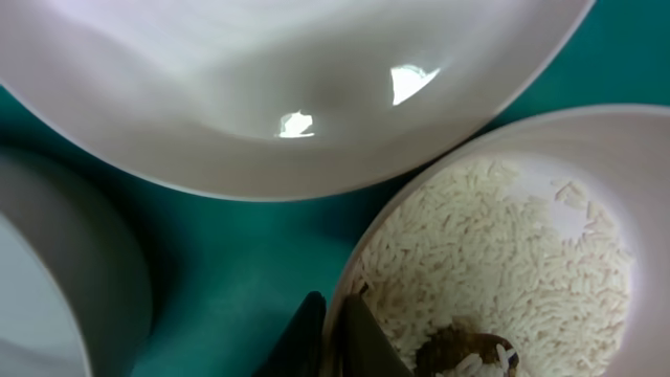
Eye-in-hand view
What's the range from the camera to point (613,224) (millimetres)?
107 mm

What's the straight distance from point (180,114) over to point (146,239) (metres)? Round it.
0.05 m

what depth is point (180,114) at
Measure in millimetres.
109 mm

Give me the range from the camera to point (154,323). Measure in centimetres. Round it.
13 cm

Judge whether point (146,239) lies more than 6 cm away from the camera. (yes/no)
yes

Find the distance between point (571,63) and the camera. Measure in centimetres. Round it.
10 cm

